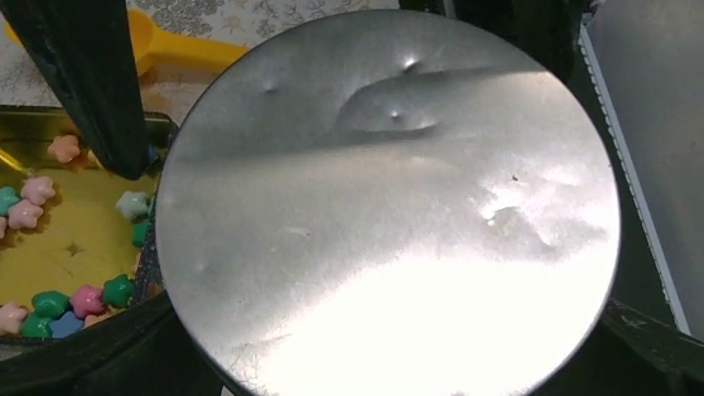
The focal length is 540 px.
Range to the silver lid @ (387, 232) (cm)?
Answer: 9.2
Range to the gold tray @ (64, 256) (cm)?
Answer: 40.8
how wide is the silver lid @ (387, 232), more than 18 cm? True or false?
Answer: false
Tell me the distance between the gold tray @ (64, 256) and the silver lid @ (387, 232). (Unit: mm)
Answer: 404
